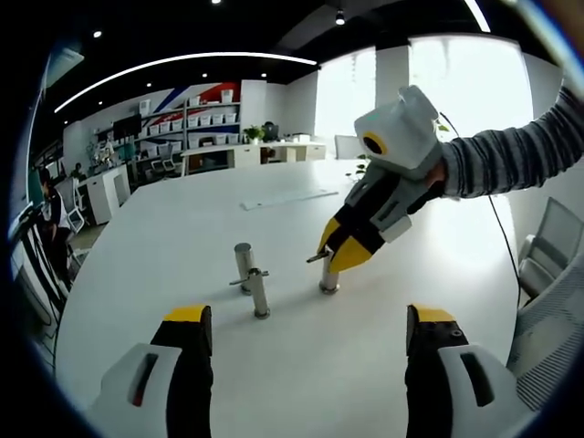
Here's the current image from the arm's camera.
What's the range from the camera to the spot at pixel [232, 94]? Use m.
About 4.087 m
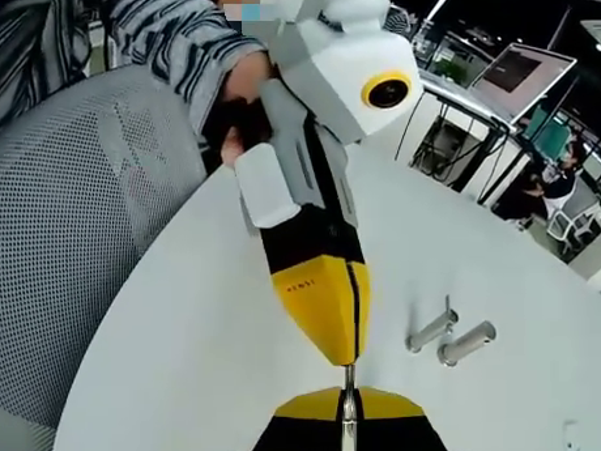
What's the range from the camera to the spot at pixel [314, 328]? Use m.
About 0.103 m
